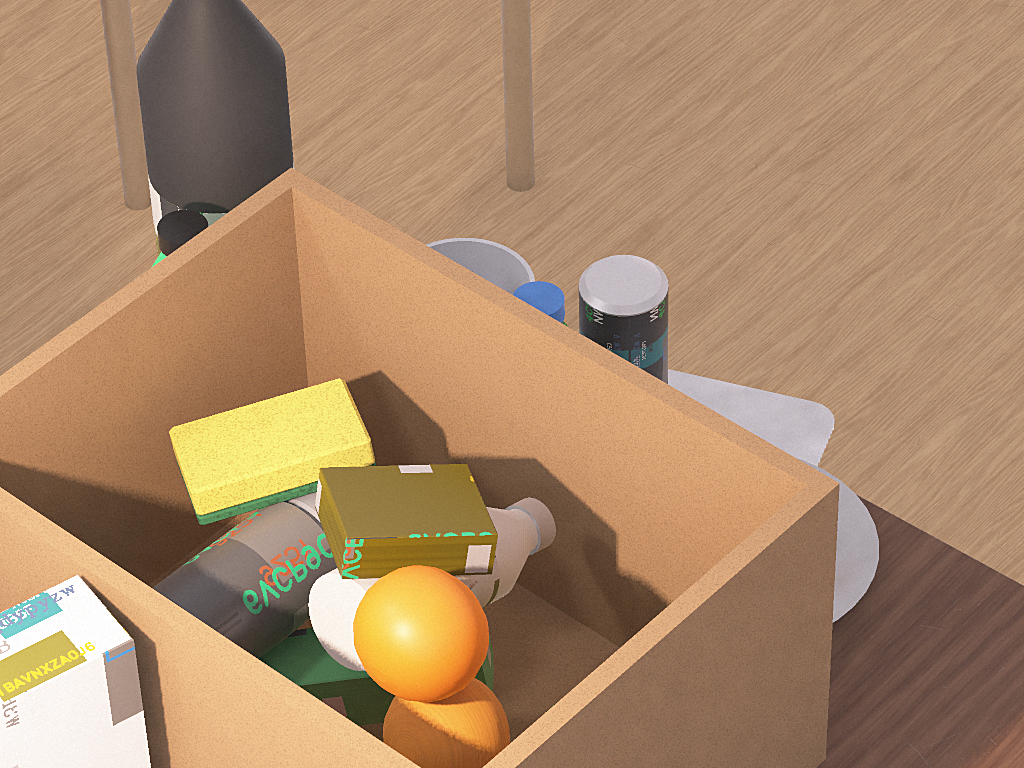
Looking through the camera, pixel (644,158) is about 12.6ft away.
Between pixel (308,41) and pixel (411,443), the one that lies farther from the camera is pixel (308,41).
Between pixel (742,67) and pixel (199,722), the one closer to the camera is pixel (199,722).
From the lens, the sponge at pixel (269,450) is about 7.0ft away.
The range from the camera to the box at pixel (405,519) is 6.7ft.
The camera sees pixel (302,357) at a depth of 7.5ft.
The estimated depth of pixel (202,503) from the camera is 7.0ft.
